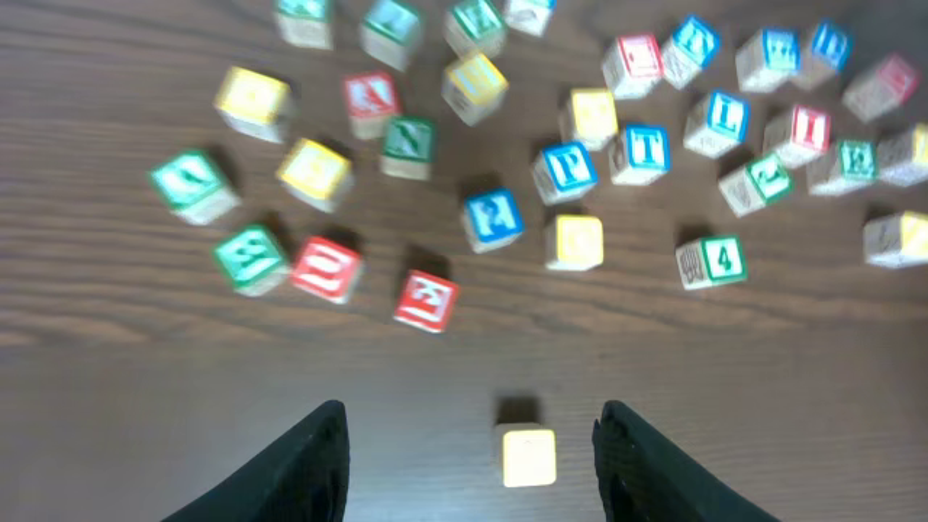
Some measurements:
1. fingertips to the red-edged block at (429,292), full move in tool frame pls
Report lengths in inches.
0.9 in left / 2.7 in down / 6.9 in forward
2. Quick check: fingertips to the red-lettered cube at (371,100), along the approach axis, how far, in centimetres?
Approx. 24.5 cm
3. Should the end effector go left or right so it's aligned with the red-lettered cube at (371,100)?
Left
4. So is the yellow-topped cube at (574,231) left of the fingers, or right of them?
Right
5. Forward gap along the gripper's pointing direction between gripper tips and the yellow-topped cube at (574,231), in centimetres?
Approx. 21.0 cm
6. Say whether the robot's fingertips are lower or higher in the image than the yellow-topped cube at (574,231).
Lower
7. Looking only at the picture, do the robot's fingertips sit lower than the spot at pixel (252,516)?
No
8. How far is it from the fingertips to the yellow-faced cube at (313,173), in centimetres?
Approx. 23.0 cm
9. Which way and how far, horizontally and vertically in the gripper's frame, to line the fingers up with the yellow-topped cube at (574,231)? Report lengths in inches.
2.7 in right / 1.7 in down
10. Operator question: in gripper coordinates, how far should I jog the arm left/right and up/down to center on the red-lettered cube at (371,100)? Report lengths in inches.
2.4 in left / 1.3 in up
